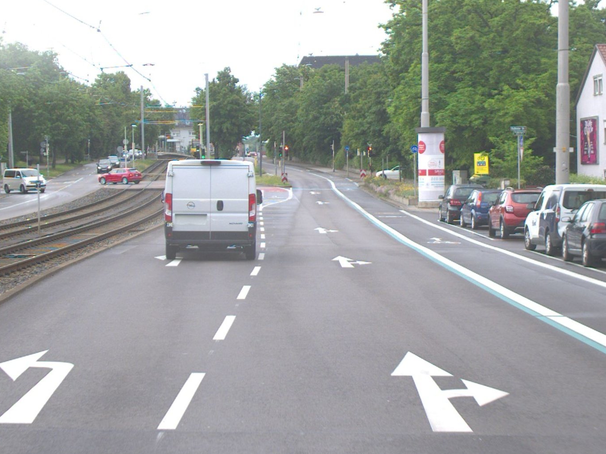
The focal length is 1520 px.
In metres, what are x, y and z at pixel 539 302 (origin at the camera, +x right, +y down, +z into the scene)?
(3.37, 1.07, 21.80)

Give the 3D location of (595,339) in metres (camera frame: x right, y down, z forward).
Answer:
(3.16, 1.20, 16.57)

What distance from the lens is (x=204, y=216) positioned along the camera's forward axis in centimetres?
3259

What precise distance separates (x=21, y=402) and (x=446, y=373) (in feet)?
12.9

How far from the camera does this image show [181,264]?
3136 centimetres

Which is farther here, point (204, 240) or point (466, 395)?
point (204, 240)

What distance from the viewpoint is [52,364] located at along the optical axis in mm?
13495

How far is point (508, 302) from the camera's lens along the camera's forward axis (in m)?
21.8

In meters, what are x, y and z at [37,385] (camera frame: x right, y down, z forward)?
(-2.10, 1.25, 12.00)

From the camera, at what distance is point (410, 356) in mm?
14495

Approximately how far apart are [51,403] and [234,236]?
21.7 m

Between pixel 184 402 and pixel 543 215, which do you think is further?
pixel 543 215

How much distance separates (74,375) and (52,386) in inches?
28.0

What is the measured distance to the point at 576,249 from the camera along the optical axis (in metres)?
34.7

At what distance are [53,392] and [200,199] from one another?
21056mm

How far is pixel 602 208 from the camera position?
31867mm

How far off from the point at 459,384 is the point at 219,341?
13.2 ft

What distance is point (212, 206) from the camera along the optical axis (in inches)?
1286

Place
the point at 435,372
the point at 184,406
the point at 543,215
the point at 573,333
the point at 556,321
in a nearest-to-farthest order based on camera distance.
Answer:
the point at 184,406
the point at 435,372
the point at 573,333
the point at 556,321
the point at 543,215

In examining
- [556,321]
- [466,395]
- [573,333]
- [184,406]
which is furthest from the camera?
[556,321]

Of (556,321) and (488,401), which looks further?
(556,321)

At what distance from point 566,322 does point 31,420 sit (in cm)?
971

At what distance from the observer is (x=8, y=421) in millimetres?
10076
